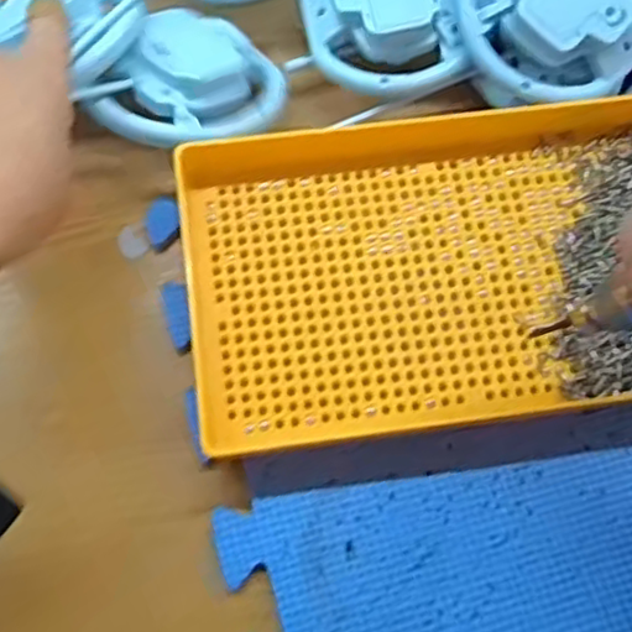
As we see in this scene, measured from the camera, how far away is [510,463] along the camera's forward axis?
1.221 ft

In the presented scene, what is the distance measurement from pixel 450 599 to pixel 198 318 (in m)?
0.17

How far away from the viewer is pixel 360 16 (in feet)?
1.28

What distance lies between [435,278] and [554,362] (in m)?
0.07

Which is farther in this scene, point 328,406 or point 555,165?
point 555,165

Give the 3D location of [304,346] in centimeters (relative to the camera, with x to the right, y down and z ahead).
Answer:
(-0.5, 1.4, 36.9)

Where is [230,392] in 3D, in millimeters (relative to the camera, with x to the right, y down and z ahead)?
(-39, 35, 362)

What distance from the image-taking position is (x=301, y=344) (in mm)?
370

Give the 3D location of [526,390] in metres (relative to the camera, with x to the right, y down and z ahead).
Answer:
(0.098, 0.034, 0.369)

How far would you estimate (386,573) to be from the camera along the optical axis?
0.35m

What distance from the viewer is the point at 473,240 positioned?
38.9 centimetres

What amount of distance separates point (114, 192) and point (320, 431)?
0.17 meters

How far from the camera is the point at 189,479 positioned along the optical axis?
37.2cm

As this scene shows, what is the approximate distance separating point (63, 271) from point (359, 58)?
0.19 metres

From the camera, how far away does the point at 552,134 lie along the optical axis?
40.5cm

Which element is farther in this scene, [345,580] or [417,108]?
[417,108]

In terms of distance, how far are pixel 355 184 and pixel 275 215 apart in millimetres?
44

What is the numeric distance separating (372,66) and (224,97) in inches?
3.23

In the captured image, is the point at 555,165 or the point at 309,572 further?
the point at 555,165

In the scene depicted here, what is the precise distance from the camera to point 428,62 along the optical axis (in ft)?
1.34

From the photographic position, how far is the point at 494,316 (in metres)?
0.38
